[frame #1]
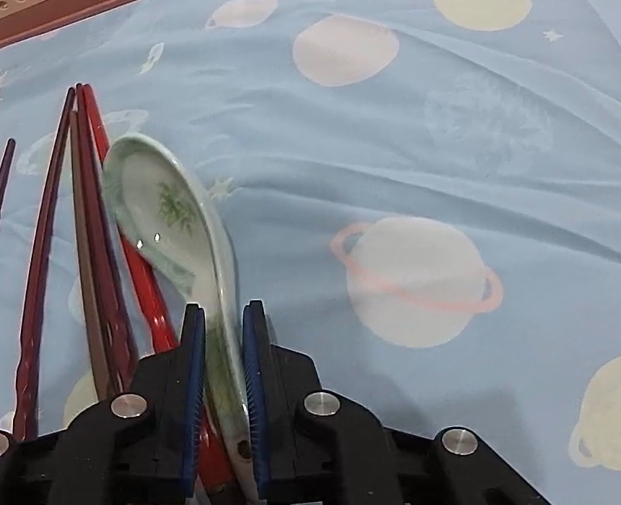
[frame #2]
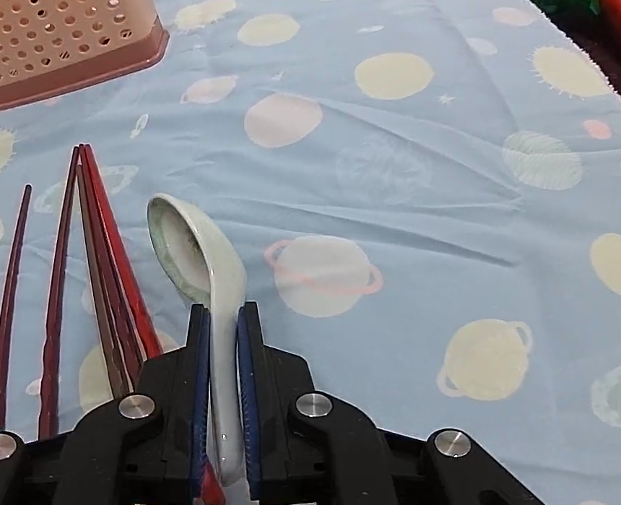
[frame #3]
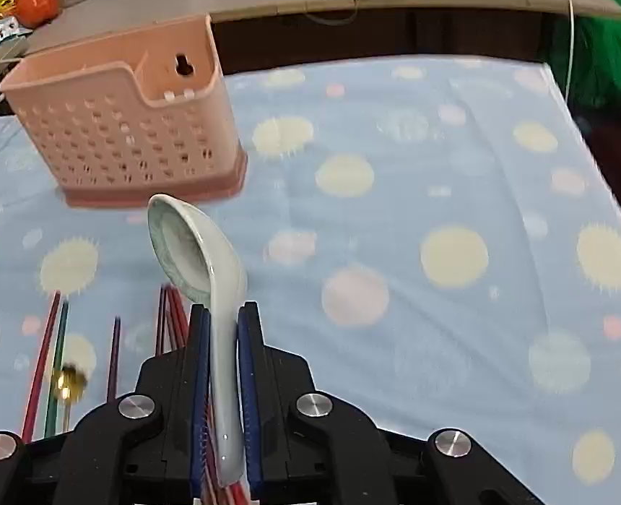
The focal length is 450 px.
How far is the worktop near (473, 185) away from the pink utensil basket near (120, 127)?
About 29.7 cm.
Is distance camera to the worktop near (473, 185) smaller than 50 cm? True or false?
true
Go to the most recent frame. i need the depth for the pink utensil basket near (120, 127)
About 31.9 cm.
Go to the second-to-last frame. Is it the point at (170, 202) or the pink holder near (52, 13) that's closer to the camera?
The point at (170, 202), I think.
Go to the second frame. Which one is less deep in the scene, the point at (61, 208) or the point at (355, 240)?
The point at (355, 240) is closer.
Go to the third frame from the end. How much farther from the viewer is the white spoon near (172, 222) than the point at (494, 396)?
About 3.1 cm further away.
